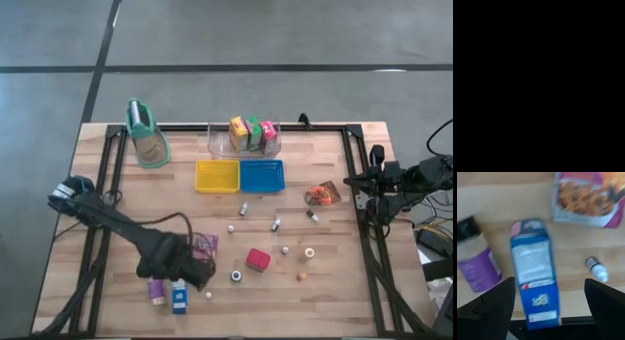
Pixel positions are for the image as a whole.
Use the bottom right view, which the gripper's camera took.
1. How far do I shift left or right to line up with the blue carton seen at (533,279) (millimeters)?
14 mm left
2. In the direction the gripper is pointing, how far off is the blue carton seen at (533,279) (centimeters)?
about 4.5 cm
